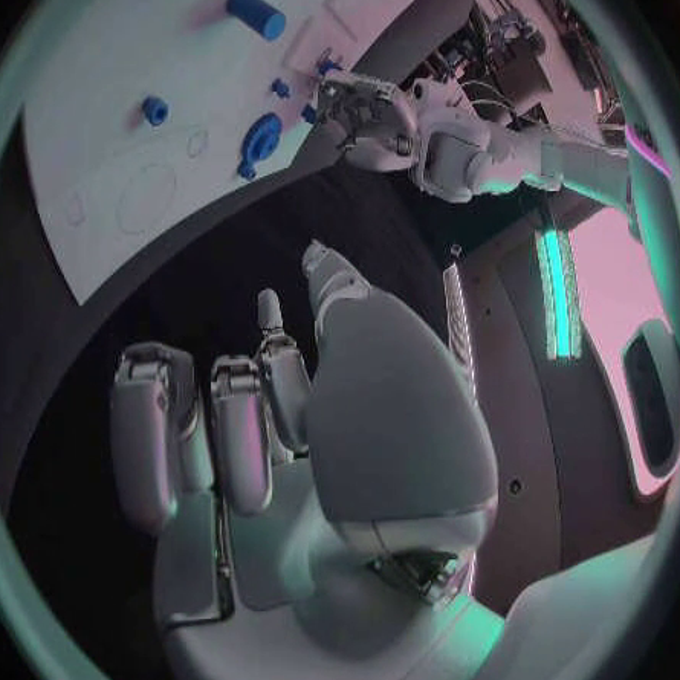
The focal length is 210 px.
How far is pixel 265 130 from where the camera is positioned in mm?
183

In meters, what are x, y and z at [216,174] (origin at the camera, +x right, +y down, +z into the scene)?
(-0.145, -0.158, 0.186)

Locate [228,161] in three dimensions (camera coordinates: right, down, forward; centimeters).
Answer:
(-13.2, -17.3, 18.8)

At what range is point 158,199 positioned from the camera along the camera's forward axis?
12.7 cm

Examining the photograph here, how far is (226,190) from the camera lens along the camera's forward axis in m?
0.231

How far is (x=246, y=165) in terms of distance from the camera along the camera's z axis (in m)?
0.213

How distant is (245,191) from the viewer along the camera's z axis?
0.975ft

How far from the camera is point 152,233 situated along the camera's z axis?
0.148 meters

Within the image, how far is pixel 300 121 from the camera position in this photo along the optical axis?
248mm

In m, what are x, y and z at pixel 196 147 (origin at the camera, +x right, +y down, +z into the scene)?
(-0.131, -0.143, 0.128)

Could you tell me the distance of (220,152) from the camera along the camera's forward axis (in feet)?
0.537

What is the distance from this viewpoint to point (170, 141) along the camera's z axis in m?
0.097
